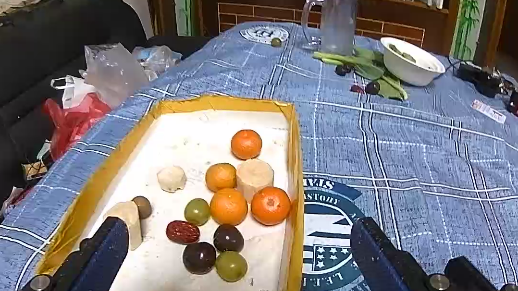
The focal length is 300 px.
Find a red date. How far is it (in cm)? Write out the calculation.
Location: (182, 231)
Endpoints: (165, 229), (199, 235)
Size in pixels = sqrt((199 - 165)^2 + (235 - 229)^2) = 35 px
True size: about 3.0 cm
Depth = focal length * true size / size in pixels = 300 * 3.0 / 35 = 25.7 cm
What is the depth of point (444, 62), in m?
0.632
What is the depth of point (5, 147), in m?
0.690
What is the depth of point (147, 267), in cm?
22.4
